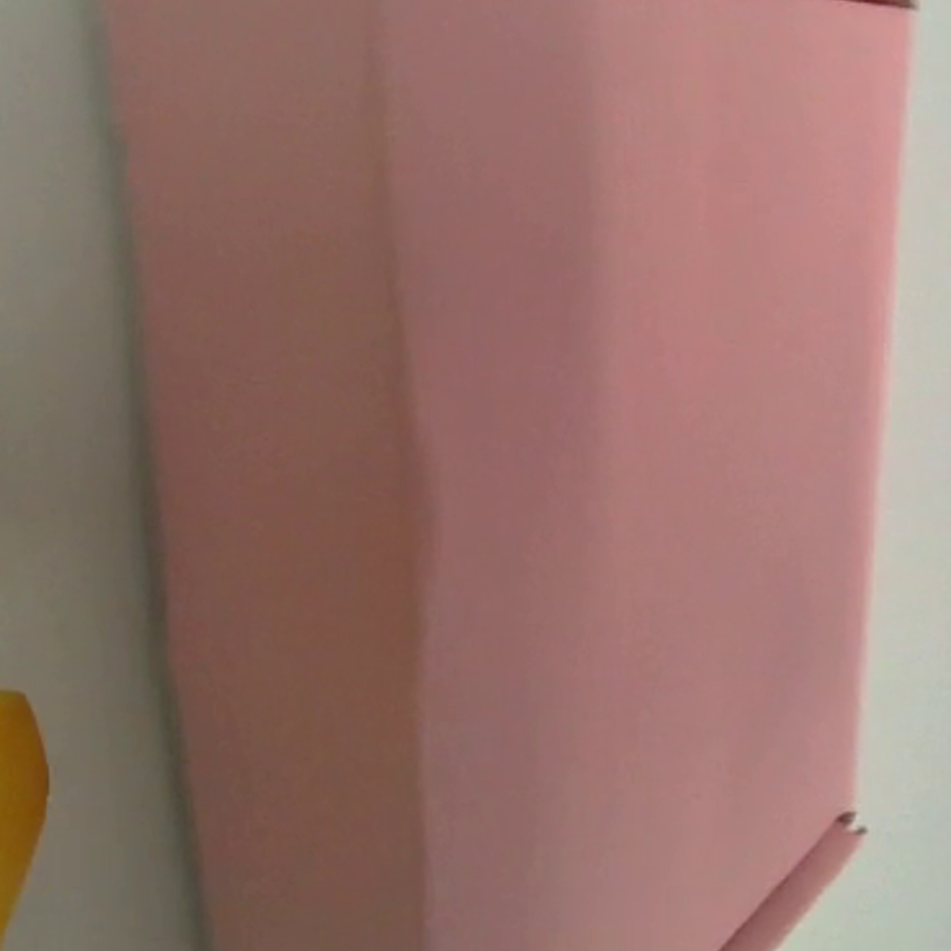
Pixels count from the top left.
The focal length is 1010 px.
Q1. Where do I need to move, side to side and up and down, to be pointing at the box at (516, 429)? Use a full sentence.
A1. For the TCP to aim directly at the box at (516, 429), the required in-plane correction is 0 inches to the left and 1 inch up.

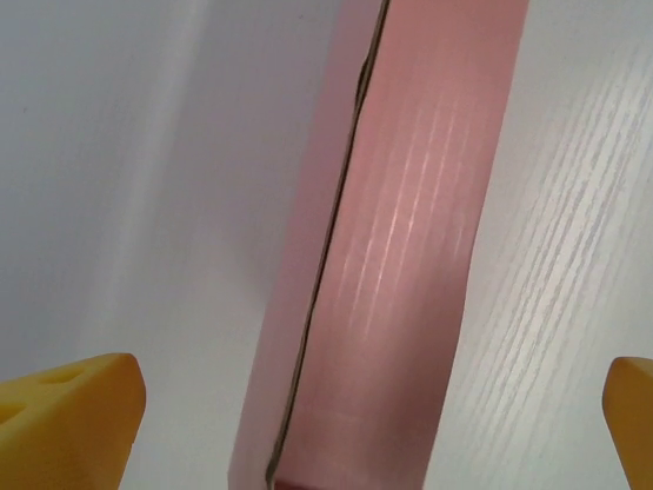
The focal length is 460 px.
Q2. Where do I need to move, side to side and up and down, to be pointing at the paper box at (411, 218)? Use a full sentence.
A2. For the TCP to aim directly at the paper box at (411, 218), the required in-plane correction is 0 inches to the right and 1 inch up.

